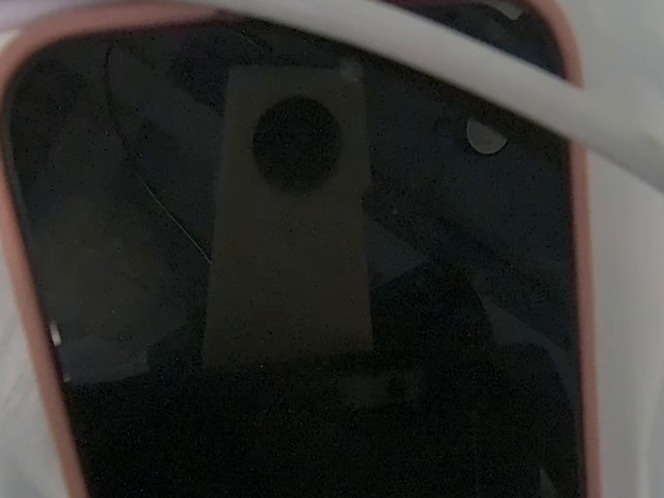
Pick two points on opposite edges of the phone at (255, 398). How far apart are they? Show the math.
True size ≈ 7.9 cm
Edge pixels: (47, 408), (592, 384)
Apparent size = √((592 - 47)² + (408 - 384)²) = 546 px
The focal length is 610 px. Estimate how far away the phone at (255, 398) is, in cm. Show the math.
Depth = focal length × true size / apparent size = 610 × 7.9 / 546 = 8.8 cm
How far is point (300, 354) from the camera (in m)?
0.087
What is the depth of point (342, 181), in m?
0.083
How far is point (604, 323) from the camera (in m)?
0.097
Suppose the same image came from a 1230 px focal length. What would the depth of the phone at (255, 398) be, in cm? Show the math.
Depth = focal length × true size / apparent size = 1230 × 7.9 / 546 = 17.8 cm
